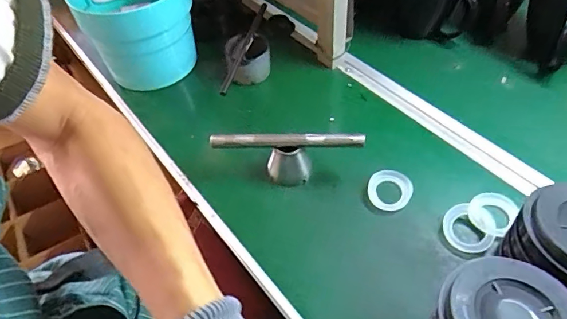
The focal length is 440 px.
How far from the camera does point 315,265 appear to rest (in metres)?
0.530

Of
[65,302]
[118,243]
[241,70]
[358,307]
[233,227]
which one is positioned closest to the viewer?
[118,243]

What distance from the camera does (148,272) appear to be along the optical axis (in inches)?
11.93

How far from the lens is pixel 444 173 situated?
1.966 feet

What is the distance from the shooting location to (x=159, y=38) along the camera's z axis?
0.734 metres

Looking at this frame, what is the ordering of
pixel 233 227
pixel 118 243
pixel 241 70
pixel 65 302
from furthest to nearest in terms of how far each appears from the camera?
1. pixel 241 70
2. pixel 233 227
3. pixel 65 302
4. pixel 118 243

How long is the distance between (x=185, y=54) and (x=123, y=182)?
518 millimetres

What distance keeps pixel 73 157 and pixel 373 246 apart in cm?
35.4

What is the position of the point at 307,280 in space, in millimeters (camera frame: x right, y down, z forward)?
(27, 139, 520)

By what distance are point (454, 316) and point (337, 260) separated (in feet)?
0.559

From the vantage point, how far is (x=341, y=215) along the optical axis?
1.884ft

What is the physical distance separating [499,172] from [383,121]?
0.180m

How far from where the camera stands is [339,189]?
60.2 centimetres

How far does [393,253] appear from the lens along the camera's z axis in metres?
0.532

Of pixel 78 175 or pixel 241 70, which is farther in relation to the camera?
pixel 241 70

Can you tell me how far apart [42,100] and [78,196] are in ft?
0.247

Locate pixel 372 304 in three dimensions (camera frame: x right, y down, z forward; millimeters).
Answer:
(98, 160, 499)

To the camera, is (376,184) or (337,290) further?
(376,184)

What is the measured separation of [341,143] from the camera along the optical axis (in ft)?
1.874

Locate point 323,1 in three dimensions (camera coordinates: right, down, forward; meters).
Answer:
(0.068, -0.266, 0.728)

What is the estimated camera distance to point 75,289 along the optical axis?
40.6 centimetres

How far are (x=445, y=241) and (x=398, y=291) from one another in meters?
0.091

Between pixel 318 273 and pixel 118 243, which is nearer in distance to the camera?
pixel 118 243
